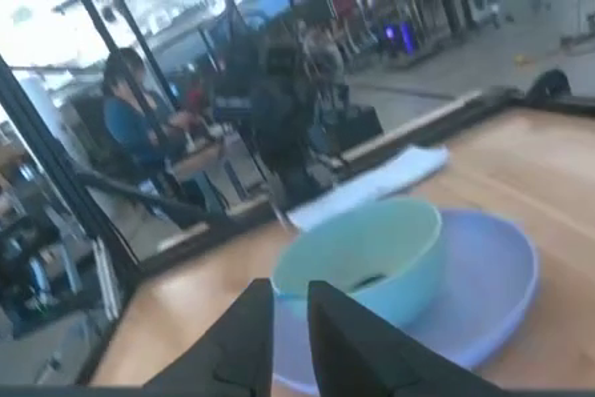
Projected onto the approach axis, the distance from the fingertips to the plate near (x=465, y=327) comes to 0.203 meters.
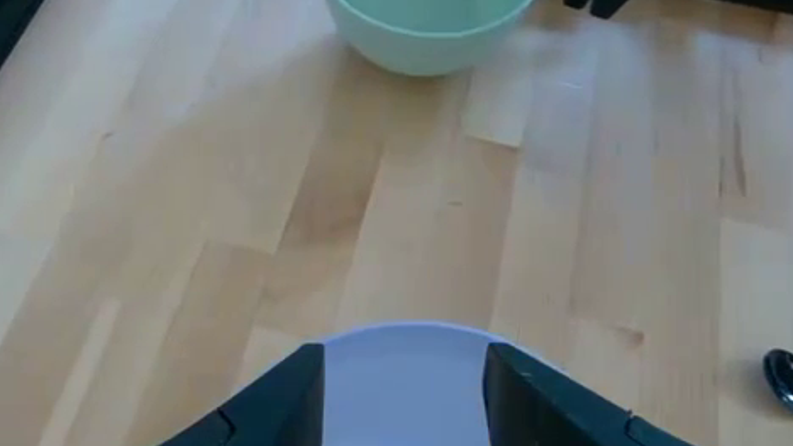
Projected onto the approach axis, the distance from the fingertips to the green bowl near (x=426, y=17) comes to 0.392 meters.
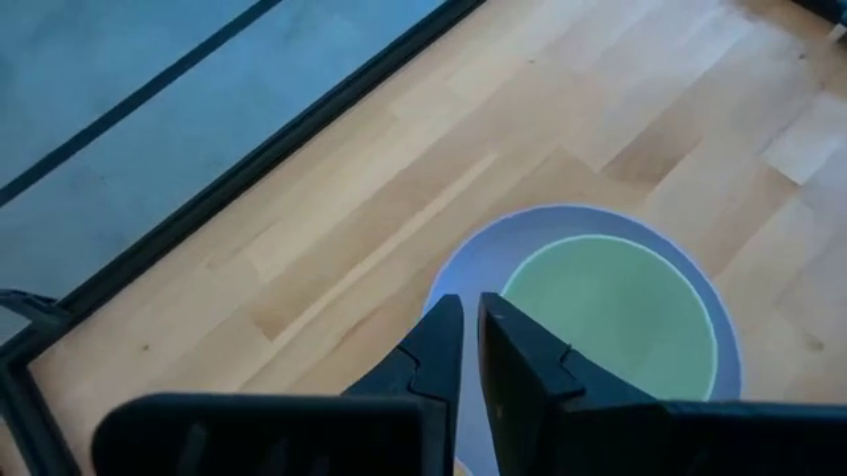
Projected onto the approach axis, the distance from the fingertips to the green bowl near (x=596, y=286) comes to 0.210 meters.
